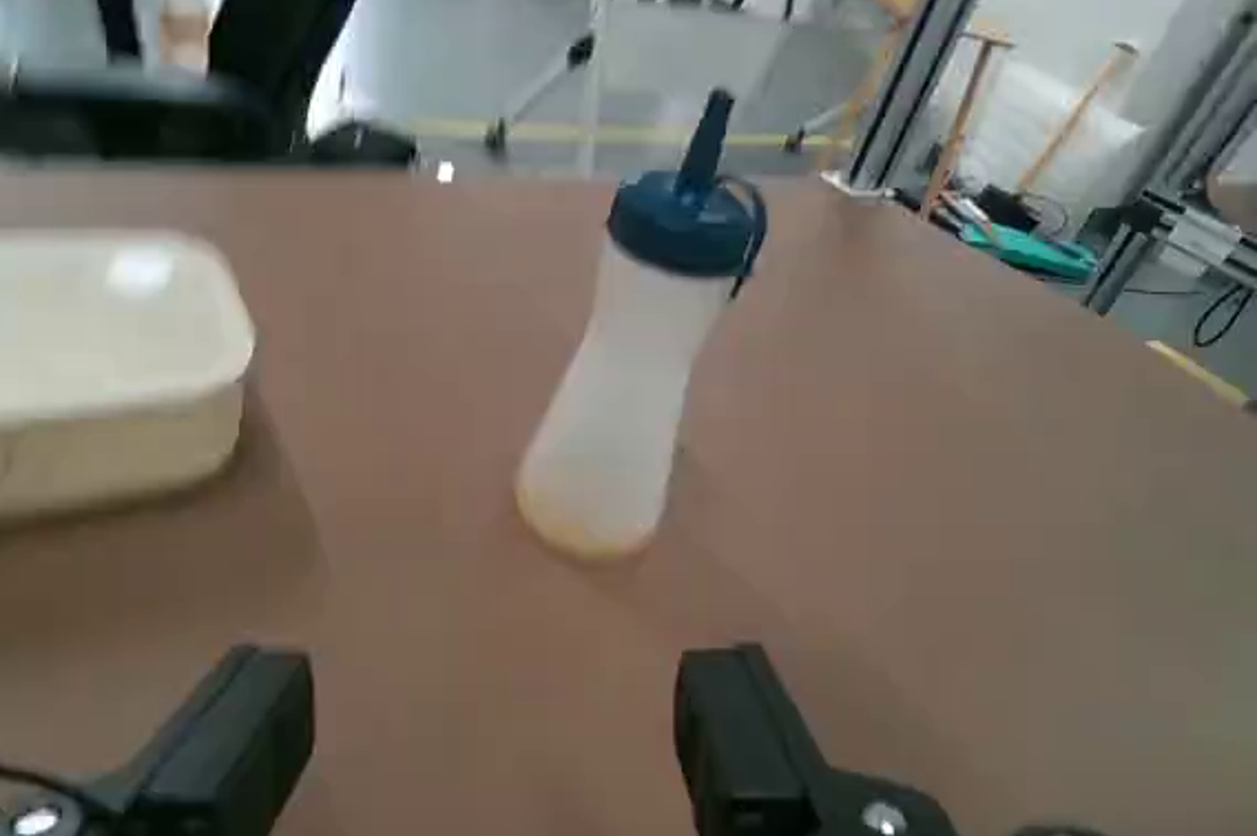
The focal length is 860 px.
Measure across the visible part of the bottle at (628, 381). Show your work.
Actual size ≈ 19.8 cm
Edge pixels: (566, 551), (733, 101)
Apparent size = √((733 - 566)² + (551 - 101)²) = 480 px
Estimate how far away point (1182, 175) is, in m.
1.228
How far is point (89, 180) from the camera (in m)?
0.547
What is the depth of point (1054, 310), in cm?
73.7
